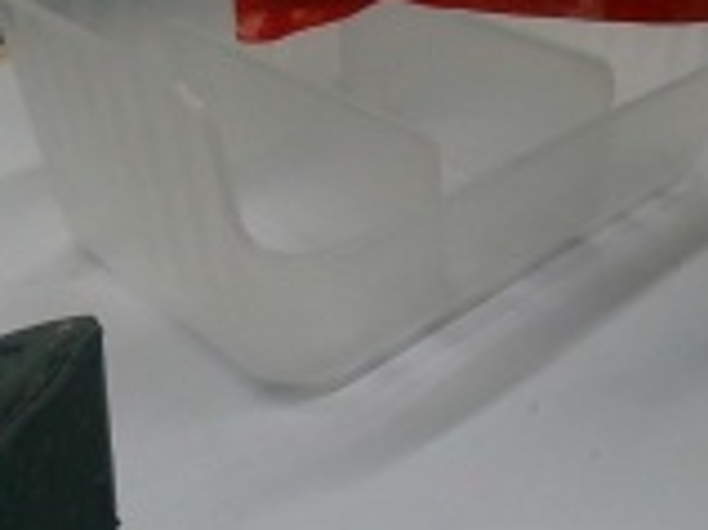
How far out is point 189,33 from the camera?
1.068 ft

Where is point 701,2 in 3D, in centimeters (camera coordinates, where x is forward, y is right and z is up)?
(27.0, 9.7, 7.3)

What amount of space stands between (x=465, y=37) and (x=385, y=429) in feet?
0.486

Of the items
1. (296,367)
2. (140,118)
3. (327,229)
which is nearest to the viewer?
(140,118)

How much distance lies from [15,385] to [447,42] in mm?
283

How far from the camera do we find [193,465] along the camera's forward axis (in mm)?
248

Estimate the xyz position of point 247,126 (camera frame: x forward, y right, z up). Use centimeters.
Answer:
(32.3, -3.5, 4.5)

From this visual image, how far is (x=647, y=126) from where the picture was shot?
0.325m

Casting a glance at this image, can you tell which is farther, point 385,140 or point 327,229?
point 327,229

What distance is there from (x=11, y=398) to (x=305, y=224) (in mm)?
242

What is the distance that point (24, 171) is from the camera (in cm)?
37.9

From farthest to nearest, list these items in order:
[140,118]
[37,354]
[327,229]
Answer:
[327,229]
[140,118]
[37,354]

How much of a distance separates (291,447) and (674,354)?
118 millimetres

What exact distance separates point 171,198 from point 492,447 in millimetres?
105

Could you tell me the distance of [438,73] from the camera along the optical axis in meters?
0.353

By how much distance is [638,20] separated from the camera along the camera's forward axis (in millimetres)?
278

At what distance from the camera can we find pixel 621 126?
31.1cm

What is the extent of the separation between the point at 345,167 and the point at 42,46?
90 millimetres

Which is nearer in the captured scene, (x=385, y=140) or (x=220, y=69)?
(x=385, y=140)

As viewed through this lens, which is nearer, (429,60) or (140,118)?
(140,118)

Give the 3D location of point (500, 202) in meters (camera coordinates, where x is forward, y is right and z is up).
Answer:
(0.280, 0.043, 0.018)

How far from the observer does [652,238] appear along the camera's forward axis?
0.337m

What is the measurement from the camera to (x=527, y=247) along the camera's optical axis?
1.009 feet
